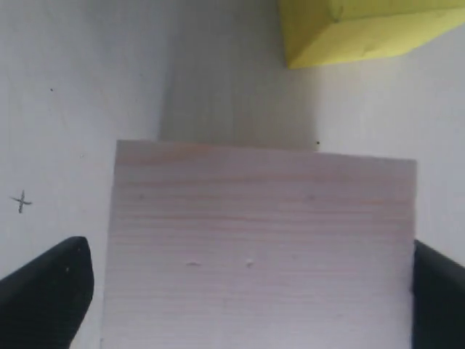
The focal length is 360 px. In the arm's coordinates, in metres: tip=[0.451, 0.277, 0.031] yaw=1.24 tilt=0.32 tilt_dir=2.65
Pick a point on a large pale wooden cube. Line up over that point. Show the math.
Large pale wooden cube: at (261, 219)
Where the gripper would land: (236, 260)
Gap right in the image ≈ 0.004 m
Gap up in the image ≈ 0.018 m
Image right, in the arm's axes = (cos(yaw), sin(yaw)) = (cos(1.24), sin(1.24)) = (0.325, 0.946)
Image up, in the arm's axes = (-sin(yaw), cos(yaw)) = (-0.946, 0.325)
Move = gap right · image right + gap up · image up = 0.004 · (0.325, 0.946) + 0.018 · (-0.946, 0.325) = (-0.016, 0.010) m
Target = tip + move = (0.451, 0.277) + (-0.016, 0.010) = (0.435, 0.287) m
Length of the move = √((-0.016)² + 0.010²) = 0.019 m
Lined up to begin with (within 0.02 m)? 0.019 < 0.02, so yes
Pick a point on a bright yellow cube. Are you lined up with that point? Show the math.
Bright yellow cube: at (363, 30)
Where the gripper would land: (236, 260)
Gap right in the image ≈ 0.044 m
Gap up in the image ≈ 0.081 m
Image right, in the arm's axes = (cos(yaw), sin(yaw)) = (cos(1.24), sin(1.24)) = (0.325, 0.946)
Image up, in the arm's axes = (-sin(yaw), cos(yaw)) = (-0.946, 0.325)
Move = gap right · image right + gap up · image up = 0.044 · (0.325, 0.946) + 0.081 · (-0.946, 0.325) = (-0.062, 0.068) m
Target = tip + move = (0.451, 0.277) + (-0.062, 0.068) = (0.389, 0.345) m
Length of the move = √((-0.062)² + 0.068²) = 0.092 m
Lined up (within 0.02 m)? 0.092 ≥ 0.02, so no
